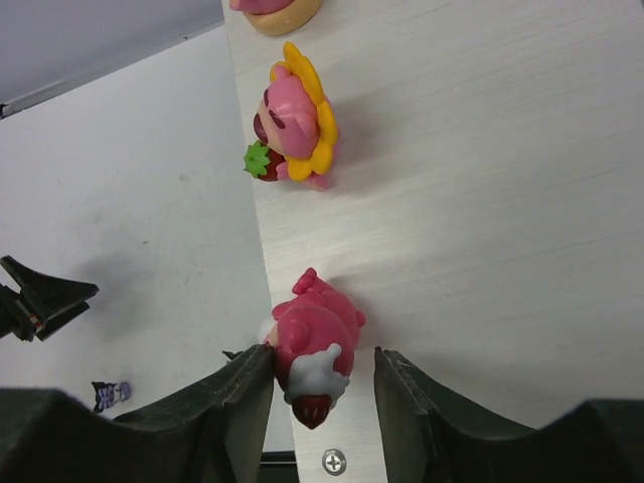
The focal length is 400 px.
Prompt: dist the screw at <333, 462> to the surface at <223, 155> (centimetres)? Return JSON.
Response: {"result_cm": 52.2}

Prompt: distance camera the pink toy at <314, 337>
[centimetres] Return JSON.
Response: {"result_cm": 12.6}

Prompt: Determine the additional camera distance of the surface at <185, 307> over the surface at <368, 112>. [centimetres] Return JSON.
Response: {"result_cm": 44.9}

Prompt: What is the distance between the camera and the screw at <333, 462> (centimetres)? Return JSON.
Response: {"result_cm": 18.3}

Prompt: Looking at this photo, is the surface at <340, 212> or the surface at <131, 292> farther from where the picture was taken? Return JSON.
Response: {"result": "surface at <131, 292>"}

